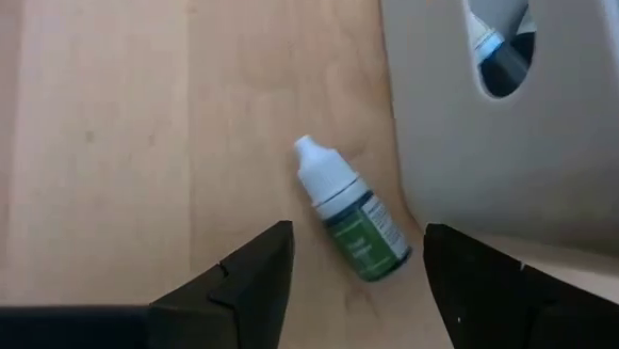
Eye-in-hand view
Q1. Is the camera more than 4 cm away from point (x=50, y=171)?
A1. Yes

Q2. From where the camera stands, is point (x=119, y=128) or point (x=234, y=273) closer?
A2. point (x=234, y=273)

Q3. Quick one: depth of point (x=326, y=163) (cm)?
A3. 10.2

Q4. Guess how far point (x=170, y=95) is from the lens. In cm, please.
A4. 11.1

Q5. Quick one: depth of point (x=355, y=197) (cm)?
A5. 10.1

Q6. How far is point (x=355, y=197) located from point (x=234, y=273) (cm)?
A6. 4.4

